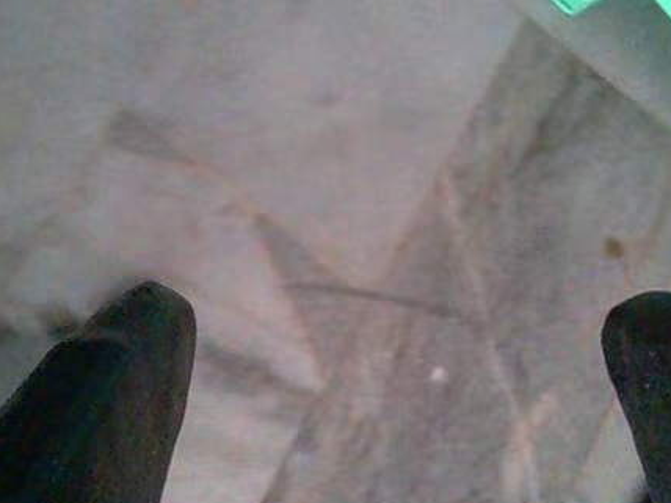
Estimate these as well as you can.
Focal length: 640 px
Can you see whether the spot at column 419, row 18 or the spot at column 52, row 365 is farther from the camera?
the spot at column 419, row 18
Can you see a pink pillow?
no
floor visible?
yes
